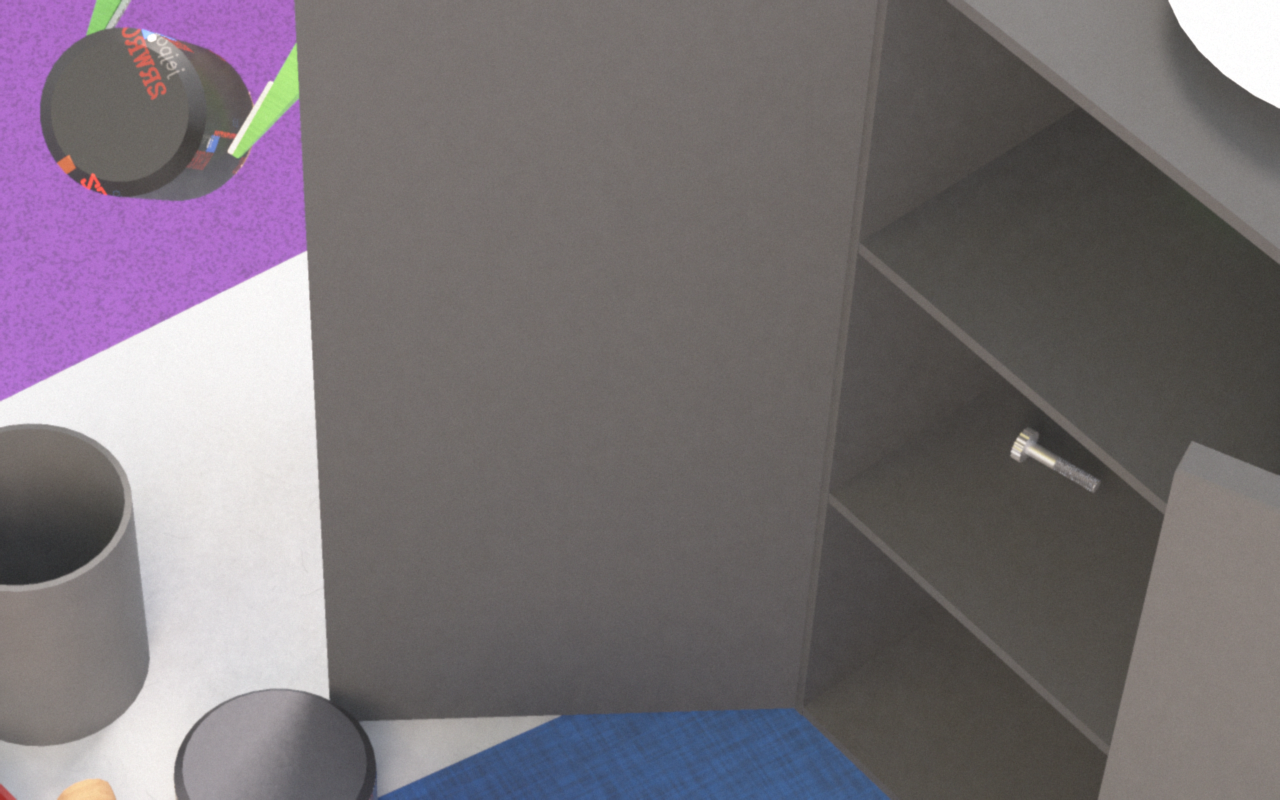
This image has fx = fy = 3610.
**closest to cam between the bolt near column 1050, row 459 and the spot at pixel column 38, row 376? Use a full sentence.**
Comparing how far the bolt near column 1050, row 459 and the spot at pixel column 38, row 376 are from the camera, the nearer is the bolt near column 1050, row 459.

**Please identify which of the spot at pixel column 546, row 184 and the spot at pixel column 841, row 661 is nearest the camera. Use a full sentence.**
In the comparison between the spot at pixel column 546, row 184 and the spot at pixel column 841, row 661, the closer to the camera is the spot at pixel column 546, row 184.

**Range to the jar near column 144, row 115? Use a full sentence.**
The z-distance from the camera to the jar near column 144, row 115 is 1.45 metres.

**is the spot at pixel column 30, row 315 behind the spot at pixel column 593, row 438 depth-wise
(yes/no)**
Yes.

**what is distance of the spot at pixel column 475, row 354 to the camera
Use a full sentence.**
The depth at the spot at pixel column 475, row 354 is 1.39 metres.

